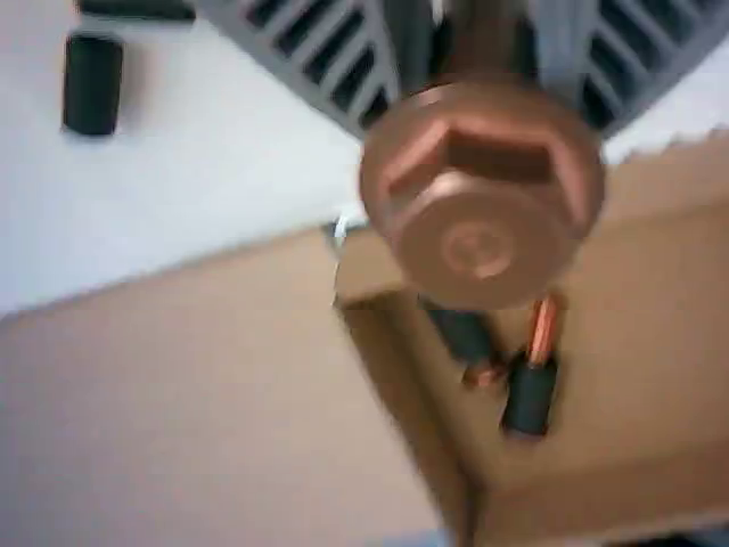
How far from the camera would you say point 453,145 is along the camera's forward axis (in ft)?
0.21

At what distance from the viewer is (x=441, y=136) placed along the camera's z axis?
64mm

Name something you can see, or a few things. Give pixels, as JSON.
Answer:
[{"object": "loose sleeve", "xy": [90, 82]}, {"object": "copper bolt", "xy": [477, 195]}]
